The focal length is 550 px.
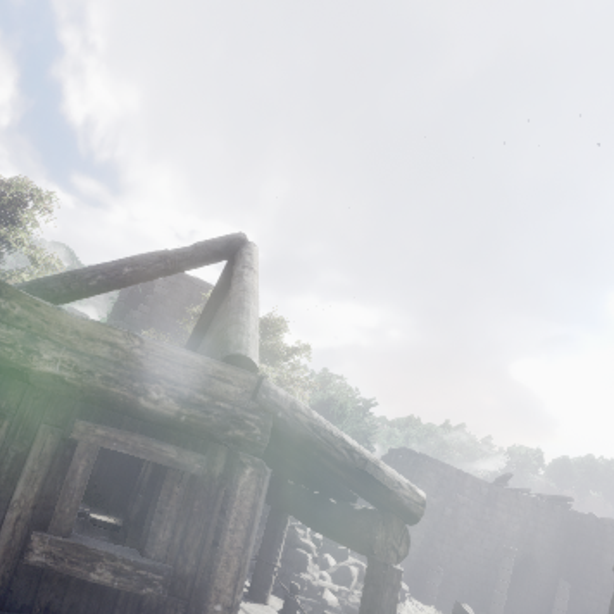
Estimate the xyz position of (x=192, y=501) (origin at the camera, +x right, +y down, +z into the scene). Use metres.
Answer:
(-1.20, 2.03, 5.44)

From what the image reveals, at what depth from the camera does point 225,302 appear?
34.8ft

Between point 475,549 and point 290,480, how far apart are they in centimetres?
2082

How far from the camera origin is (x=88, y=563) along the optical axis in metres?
4.87

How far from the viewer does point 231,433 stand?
566 centimetres

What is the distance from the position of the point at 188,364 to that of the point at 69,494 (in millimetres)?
1737

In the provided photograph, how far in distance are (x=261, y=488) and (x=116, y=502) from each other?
9434mm

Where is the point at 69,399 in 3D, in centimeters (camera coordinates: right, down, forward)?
(-239, 95, 532)

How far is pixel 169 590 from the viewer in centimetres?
517

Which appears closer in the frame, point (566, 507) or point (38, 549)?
point (38, 549)

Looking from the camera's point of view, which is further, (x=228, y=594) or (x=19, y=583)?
(x=228, y=594)

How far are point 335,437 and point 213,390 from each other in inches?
59.3

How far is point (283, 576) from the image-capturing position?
13.1m

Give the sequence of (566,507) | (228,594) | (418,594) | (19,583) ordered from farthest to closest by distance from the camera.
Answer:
(566,507) → (418,594) → (228,594) → (19,583)

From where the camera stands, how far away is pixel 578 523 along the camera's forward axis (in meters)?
29.2

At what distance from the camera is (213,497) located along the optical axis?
551cm

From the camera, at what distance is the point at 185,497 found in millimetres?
5429

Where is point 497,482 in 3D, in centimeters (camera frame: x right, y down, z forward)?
(985, 933, 2856)

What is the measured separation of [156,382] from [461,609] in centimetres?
934

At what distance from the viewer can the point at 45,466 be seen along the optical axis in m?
5.07

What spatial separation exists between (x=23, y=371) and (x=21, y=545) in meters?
1.65

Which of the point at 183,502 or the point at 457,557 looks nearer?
the point at 183,502

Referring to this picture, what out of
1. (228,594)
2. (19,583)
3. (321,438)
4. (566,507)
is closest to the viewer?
(19,583)
